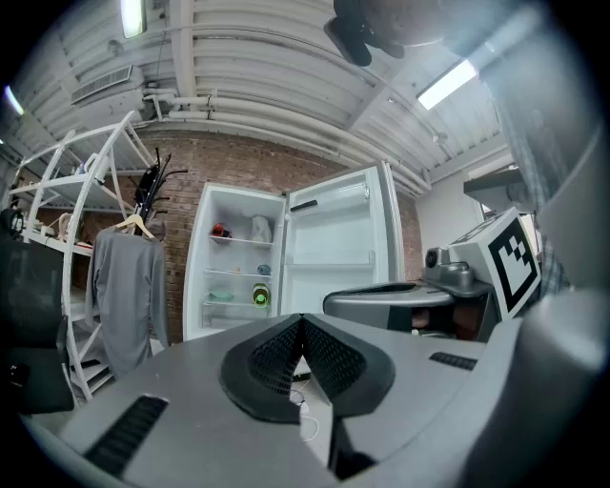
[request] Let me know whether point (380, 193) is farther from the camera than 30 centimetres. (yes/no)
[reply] yes
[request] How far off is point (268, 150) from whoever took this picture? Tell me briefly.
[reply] In camera coordinates, point (268, 150) has a depth of 136.0 centimetres.
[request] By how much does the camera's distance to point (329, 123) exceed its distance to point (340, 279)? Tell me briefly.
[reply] The depth gap between point (340, 279) and the farther point (329, 123) is 91.4 centimetres.
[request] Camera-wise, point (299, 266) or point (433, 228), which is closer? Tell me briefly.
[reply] Comparing point (299, 266) and point (433, 228), the smaller distance from the camera belongs to point (299, 266).
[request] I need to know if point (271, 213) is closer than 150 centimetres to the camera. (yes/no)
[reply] yes
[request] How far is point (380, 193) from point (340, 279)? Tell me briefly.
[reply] distance from point (380, 193) to point (340, 279) is roughly 30.6 centimetres
